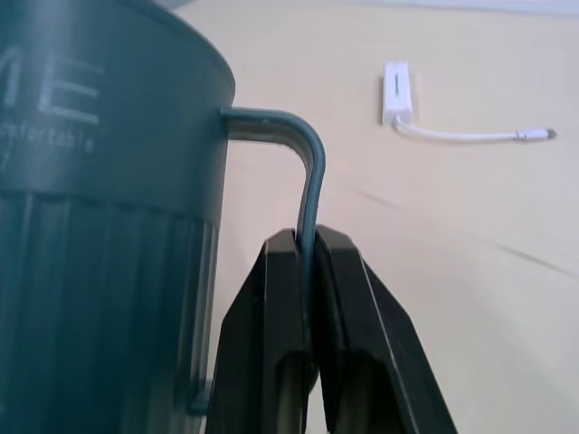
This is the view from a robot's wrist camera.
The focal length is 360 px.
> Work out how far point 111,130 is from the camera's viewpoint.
Looks like 69 mm.
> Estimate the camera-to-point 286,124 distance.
Close to 91 mm.
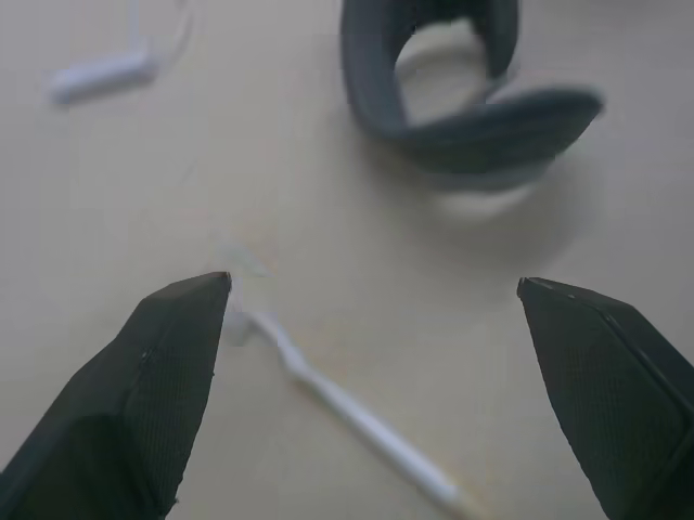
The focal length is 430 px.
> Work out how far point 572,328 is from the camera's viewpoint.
Looks like 80 mm.
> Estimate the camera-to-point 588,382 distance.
Close to 75 mm.
